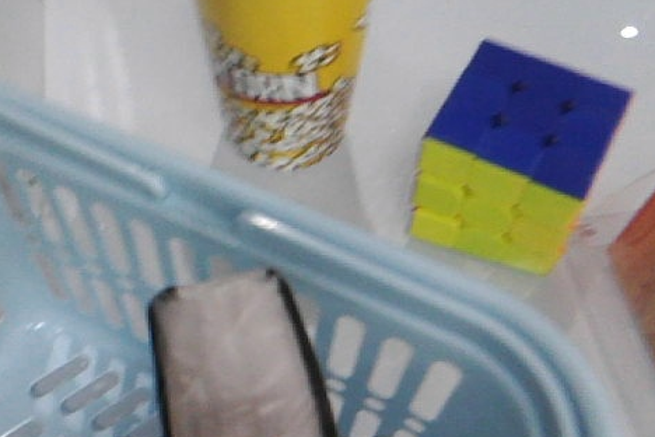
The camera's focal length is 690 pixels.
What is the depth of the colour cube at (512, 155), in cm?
39.4
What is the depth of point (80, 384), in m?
0.411
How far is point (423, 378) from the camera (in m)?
0.269
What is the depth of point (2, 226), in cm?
34.9
